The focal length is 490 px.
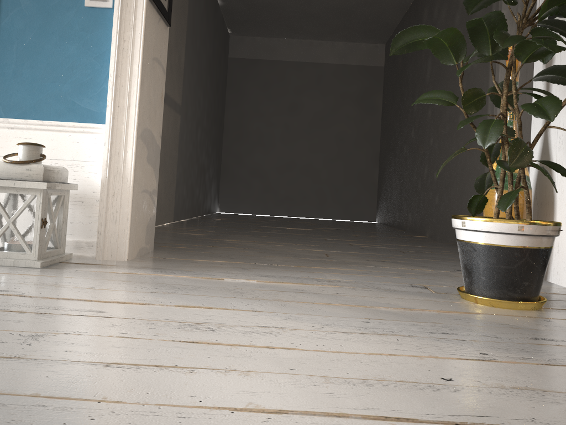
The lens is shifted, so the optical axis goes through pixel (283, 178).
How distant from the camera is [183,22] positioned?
4.82m

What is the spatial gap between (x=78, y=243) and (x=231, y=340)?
52.7 inches

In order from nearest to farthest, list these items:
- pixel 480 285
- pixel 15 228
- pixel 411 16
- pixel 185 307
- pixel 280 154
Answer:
pixel 185 307 < pixel 480 285 < pixel 15 228 < pixel 411 16 < pixel 280 154

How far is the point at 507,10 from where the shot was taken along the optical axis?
3729 mm

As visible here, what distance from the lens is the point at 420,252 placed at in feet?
11.2

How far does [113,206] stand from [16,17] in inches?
38.3

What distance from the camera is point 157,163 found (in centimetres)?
255

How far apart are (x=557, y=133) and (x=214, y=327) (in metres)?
1.94

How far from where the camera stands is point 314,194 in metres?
8.18

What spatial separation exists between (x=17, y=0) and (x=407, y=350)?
7.26ft

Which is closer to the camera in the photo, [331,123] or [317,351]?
[317,351]

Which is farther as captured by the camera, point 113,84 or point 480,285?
point 113,84

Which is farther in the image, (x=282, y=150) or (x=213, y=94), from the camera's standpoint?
(x=282, y=150)

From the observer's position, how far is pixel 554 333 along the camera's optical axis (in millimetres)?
1327

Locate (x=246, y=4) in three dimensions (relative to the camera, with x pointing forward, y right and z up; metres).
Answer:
(6.89, -0.52, 2.46)

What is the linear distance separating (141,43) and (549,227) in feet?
5.84

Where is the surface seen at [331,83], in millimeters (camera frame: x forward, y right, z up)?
(8250, 825, 1604)

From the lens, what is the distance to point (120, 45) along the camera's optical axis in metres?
2.17

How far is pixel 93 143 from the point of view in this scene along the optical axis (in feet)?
7.19

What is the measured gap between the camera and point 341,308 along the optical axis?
1.48m

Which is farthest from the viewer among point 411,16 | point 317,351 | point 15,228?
point 411,16

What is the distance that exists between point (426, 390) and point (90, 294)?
101cm

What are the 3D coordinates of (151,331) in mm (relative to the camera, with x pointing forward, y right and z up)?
(1113, -300, -346)
